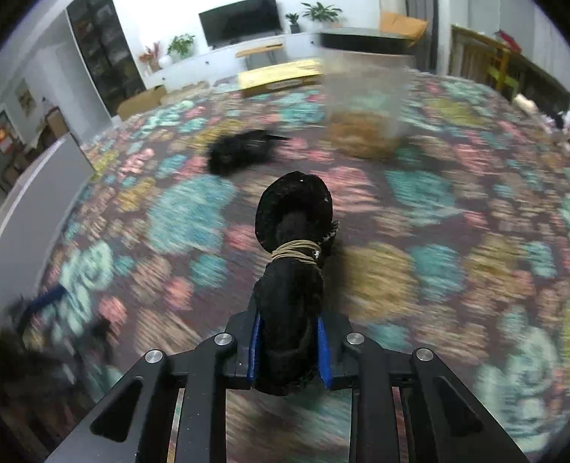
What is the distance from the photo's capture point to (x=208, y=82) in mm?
2141

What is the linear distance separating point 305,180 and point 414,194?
0.099m

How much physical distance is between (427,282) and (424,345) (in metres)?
0.040

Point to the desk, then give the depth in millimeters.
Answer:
(419, 220), 150 millimeters

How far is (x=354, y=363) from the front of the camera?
0.066 metres

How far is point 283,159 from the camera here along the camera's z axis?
21.4cm

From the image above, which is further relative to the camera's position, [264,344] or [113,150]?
[113,150]

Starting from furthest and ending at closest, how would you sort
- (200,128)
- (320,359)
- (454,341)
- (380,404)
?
(200,128) → (454,341) → (320,359) → (380,404)

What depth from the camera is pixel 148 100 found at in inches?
78.67

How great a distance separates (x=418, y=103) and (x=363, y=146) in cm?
18.6

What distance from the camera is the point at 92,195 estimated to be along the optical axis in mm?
260

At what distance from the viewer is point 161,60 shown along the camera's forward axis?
1.929 meters

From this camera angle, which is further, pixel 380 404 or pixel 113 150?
pixel 113 150

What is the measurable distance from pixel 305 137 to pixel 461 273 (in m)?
0.194

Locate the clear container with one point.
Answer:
(363, 107)

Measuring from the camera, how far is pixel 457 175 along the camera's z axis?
172 millimetres

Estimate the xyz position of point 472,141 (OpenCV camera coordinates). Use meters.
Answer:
(0.234, -0.114, 0.201)

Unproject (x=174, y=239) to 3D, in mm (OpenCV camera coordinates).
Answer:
(-92, 7, 177)

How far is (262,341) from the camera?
0.086m
